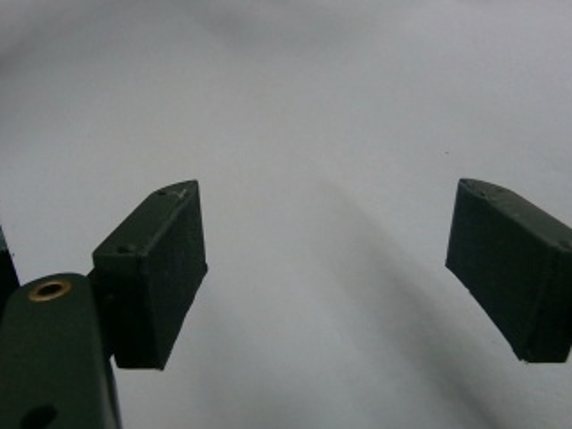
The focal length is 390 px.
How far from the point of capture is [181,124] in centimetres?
22.6

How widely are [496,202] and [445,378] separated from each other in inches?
2.57

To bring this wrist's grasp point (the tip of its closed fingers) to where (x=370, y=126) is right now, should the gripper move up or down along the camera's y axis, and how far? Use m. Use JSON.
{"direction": "up", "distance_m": 0.048}

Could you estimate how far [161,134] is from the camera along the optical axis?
0.23 meters

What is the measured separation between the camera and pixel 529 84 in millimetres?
168

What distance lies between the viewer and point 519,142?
15.5 centimetres

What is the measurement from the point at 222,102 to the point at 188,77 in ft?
0.13

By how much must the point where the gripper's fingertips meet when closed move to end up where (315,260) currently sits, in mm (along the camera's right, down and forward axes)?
(-1, 12, 45)

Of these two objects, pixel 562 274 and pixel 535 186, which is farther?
pixel 535 186

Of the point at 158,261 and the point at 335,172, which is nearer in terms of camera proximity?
the point at 158,261

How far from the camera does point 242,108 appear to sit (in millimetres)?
217

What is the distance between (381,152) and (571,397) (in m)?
0.11

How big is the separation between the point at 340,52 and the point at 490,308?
171 millimetres

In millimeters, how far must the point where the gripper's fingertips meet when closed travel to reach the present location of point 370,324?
45

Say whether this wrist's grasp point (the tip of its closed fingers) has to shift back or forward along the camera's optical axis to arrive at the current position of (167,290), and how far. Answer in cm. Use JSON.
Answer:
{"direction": "back", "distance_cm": 3.3}

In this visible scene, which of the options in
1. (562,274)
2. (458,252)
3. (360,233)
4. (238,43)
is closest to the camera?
(562,274)

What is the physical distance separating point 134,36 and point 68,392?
0.30 m

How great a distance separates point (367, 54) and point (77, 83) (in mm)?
209

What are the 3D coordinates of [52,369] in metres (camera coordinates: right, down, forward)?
(-0.032, 0.021, 0.054)

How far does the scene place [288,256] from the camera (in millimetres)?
162

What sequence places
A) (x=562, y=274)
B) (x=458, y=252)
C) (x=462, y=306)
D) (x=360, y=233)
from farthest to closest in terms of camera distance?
(x=360, y=233) → (x=462, y=306) → (x=458, y=252) → (x=562, y=274)

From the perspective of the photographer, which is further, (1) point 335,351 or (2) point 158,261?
(1) point 335,351

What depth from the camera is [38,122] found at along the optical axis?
0.896 feet

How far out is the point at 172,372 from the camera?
152 millimetres

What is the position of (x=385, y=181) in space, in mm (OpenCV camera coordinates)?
(43, -14, 165)

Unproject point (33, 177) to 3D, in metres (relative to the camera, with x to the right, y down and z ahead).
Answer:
(-0.155, -0.023, 0.243)

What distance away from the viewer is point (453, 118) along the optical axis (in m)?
0.17
